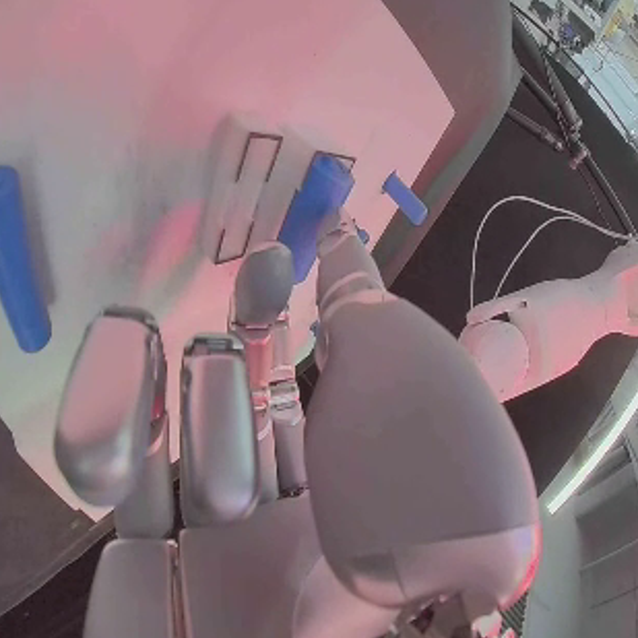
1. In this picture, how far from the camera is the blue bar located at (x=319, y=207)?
About 13.3 cm from the camera.
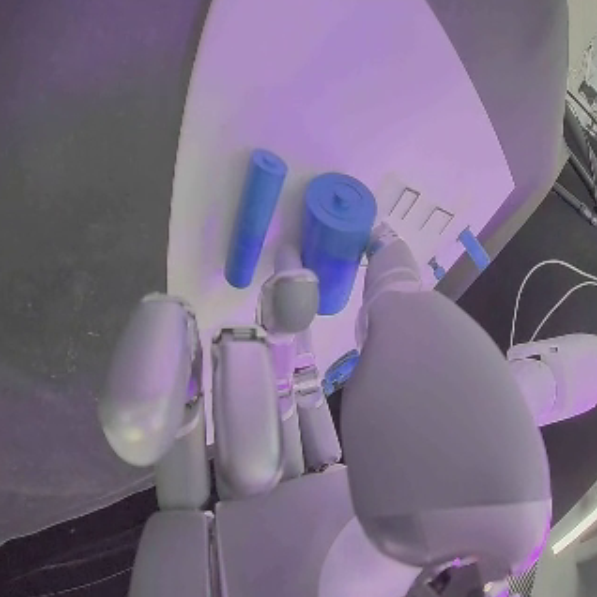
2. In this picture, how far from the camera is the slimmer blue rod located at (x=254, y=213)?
About 9.5 cm from the camera.
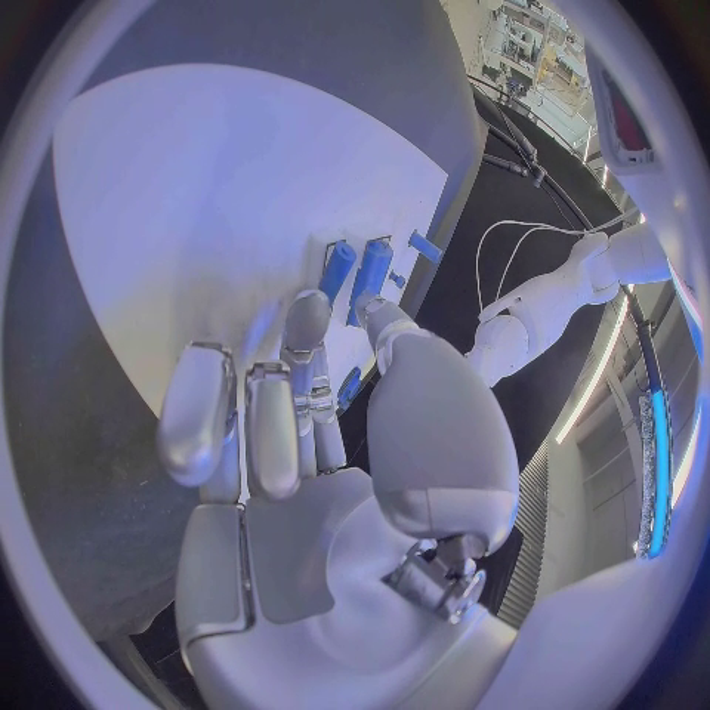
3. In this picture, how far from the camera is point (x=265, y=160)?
About 6.5 cm from the camera.
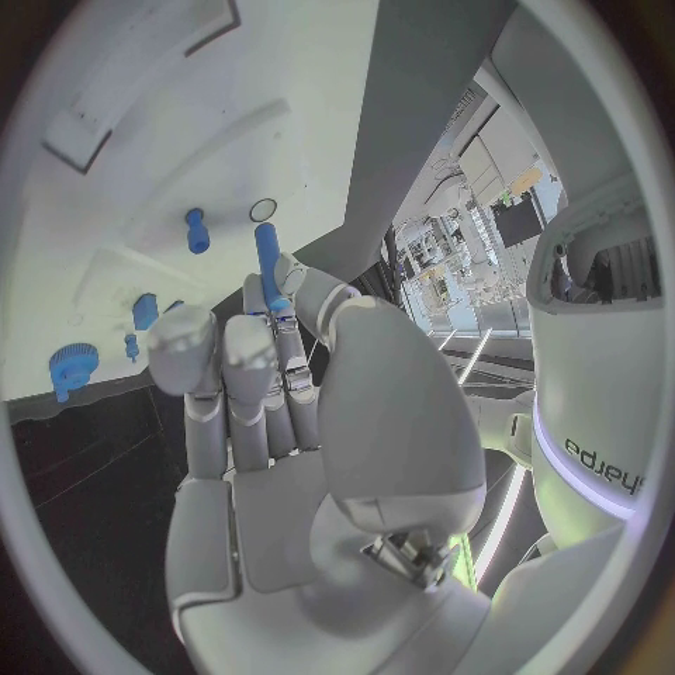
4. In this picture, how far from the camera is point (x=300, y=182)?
About 12.7 cm from the camera.
